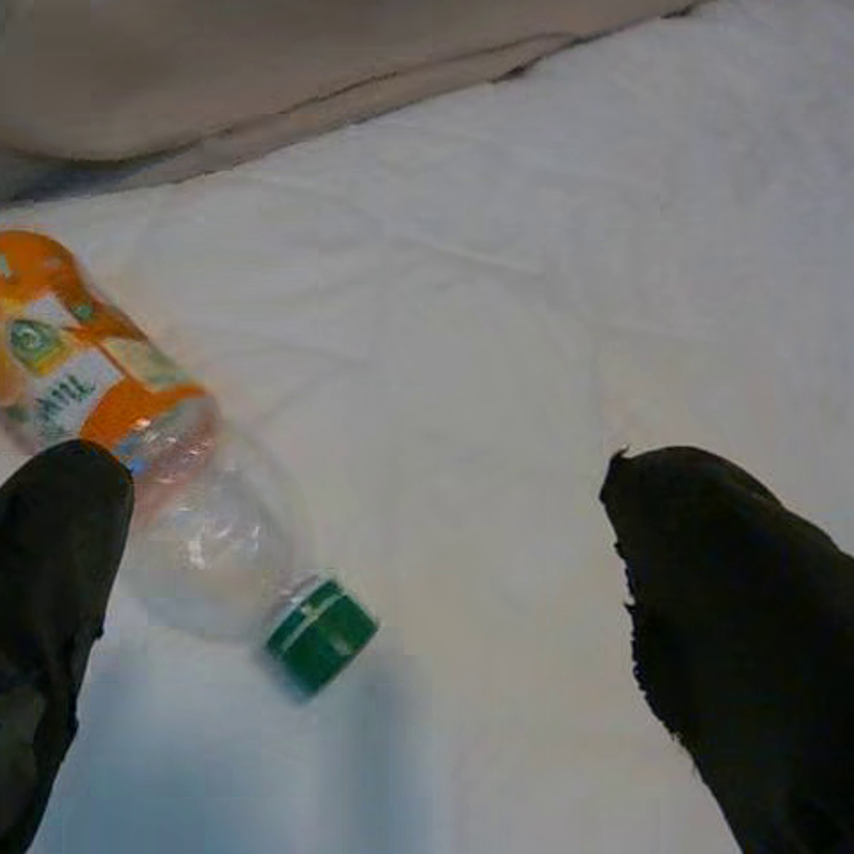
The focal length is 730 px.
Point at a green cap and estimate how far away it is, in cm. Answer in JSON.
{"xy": [321, 636], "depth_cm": 22.6}
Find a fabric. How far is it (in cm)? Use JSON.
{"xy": [483, 289], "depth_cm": 37.1}
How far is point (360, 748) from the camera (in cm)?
23.4
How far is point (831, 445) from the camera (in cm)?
36.2
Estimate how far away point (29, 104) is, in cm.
31.9
